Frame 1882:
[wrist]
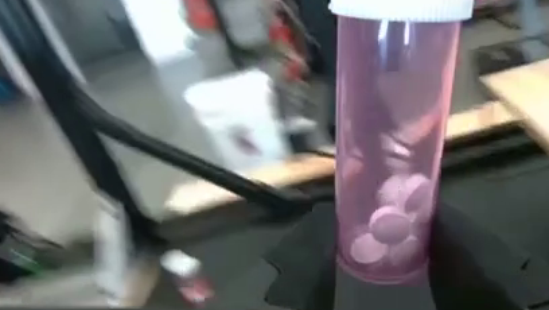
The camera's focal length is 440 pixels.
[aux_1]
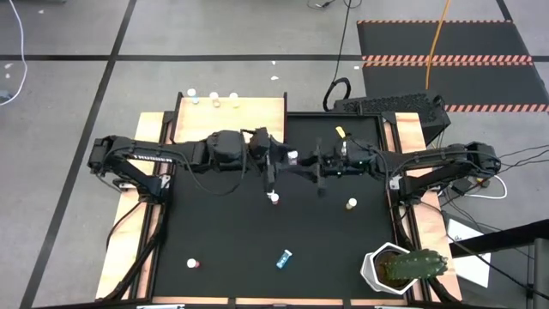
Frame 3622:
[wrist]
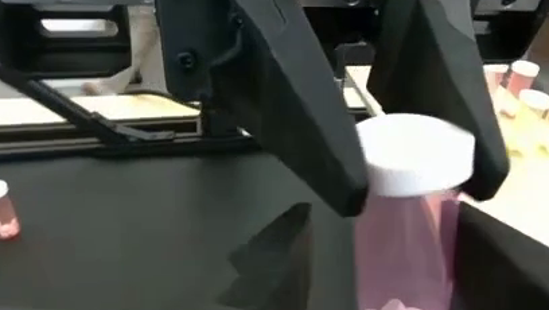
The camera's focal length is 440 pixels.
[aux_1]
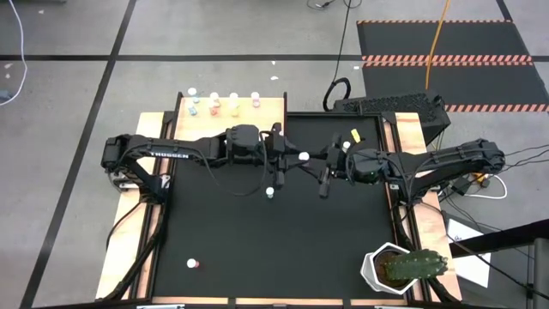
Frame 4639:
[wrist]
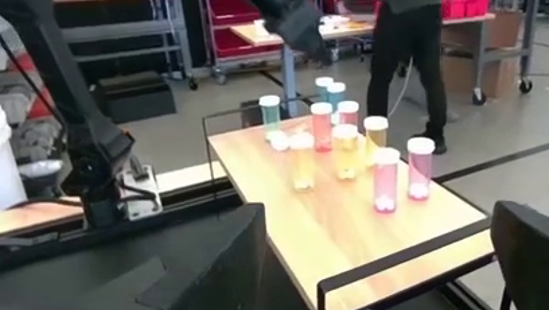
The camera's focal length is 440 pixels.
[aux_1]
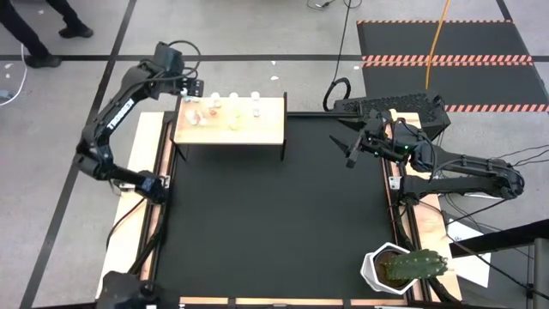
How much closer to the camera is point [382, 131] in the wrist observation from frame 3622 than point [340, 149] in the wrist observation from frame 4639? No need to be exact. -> 39 cm
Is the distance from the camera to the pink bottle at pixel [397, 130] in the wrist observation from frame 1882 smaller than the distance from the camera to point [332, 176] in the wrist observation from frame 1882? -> yes
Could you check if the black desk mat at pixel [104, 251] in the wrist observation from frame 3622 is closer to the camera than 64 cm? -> yes
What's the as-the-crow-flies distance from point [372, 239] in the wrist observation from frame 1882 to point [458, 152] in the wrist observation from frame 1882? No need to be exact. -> roughly 57 cm
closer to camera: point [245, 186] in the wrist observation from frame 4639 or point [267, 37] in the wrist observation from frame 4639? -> point [245, 186] in the wrist observation from frame 4639
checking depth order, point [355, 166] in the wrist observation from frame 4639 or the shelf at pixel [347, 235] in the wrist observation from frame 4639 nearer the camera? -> the shelf at pixel [347, 235] in the wrist observation from frame 4639
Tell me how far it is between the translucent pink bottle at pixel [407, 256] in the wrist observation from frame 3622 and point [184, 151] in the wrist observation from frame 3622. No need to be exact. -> roughly 57 cm
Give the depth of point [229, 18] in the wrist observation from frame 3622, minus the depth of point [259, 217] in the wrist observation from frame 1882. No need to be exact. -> -53 cm
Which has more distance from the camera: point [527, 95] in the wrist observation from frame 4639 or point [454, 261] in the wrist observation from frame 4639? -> point [527, 95] in the wrist observation from frame 4639
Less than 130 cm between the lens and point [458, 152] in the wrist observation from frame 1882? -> yes
